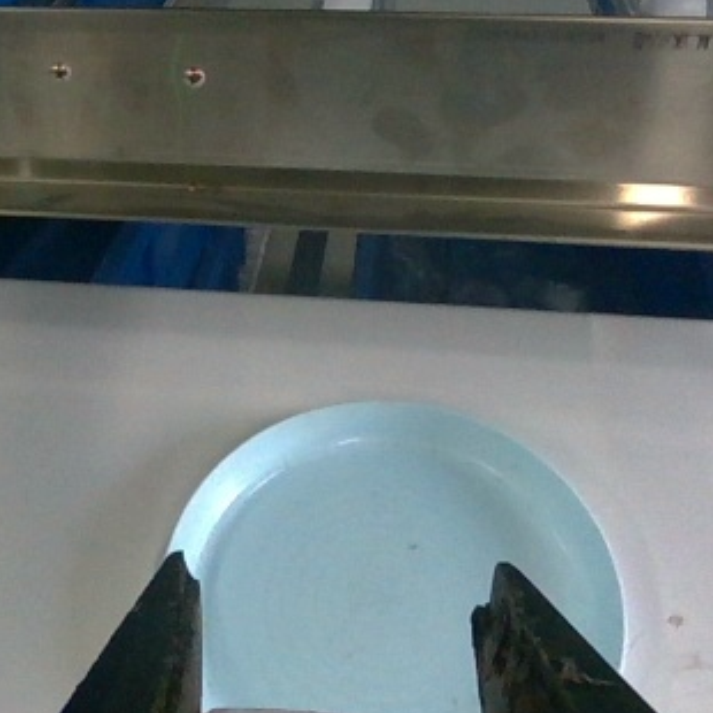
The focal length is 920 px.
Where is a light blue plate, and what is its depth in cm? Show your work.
Location: (346, 537)
Edges: (171, 543), (617, 588)
Apparent span = √((617 − 171)² + (588 − 543)²) = 448 px
Physical span ≈ 18.5 cm
Distance from the camera = focal length × physical span / apparent span = 920 × 18.5 / 448 = 38.0 cm
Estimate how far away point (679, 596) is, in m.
0.384
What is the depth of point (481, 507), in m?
0.411
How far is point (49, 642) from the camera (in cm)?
38.3
